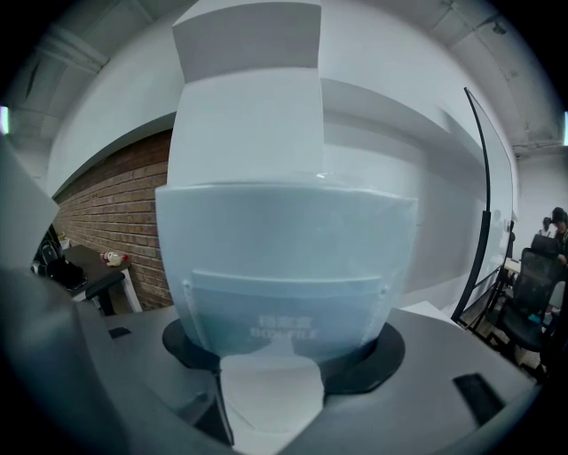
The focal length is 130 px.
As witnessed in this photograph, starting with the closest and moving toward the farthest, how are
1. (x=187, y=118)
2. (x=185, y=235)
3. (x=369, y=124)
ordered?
(x=185, y=235) → (x=187, y=118) → (x=369, y=124)

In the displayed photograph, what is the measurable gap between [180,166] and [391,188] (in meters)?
0.747

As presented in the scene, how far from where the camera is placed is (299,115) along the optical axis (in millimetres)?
260

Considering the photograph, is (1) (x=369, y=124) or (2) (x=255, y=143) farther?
(1) (x=369, y=124)

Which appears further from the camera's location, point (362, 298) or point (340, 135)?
point (340, 135)

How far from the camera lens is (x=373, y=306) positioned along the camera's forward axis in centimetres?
4.5

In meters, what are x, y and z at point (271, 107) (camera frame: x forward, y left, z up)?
(0.257, 0.026, 0.289)

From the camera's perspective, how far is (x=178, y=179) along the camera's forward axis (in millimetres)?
290

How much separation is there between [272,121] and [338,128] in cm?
31.7

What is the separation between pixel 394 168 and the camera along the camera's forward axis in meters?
0.443

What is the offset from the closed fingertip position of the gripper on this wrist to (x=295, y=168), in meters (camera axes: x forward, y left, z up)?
(0.174, -0.036, 0.186)

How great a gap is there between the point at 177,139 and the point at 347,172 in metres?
0.563

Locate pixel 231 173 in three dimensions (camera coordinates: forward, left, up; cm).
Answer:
(28.5, 11.6, 12.6)

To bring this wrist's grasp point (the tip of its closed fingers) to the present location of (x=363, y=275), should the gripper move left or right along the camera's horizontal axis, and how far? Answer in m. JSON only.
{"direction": "right", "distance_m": 0.037}

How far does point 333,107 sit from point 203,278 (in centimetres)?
62.6

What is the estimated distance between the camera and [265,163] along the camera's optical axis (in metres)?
0.281

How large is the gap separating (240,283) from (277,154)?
0.297 m

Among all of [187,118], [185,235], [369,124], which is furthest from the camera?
[369,124]

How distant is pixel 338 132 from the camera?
16.77 inches

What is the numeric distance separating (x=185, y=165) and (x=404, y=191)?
808mm

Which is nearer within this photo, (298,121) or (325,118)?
(298,121)

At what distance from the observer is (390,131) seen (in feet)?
1.351

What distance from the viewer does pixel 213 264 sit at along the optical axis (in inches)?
1.74

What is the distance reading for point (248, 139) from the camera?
27.2 centimetres

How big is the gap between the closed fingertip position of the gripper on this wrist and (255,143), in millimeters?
303

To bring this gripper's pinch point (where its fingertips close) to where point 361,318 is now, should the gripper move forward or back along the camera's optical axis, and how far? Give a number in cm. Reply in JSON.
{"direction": "back", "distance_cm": 6.0}

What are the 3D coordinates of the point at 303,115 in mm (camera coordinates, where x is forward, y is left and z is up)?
(259, -50, 268)
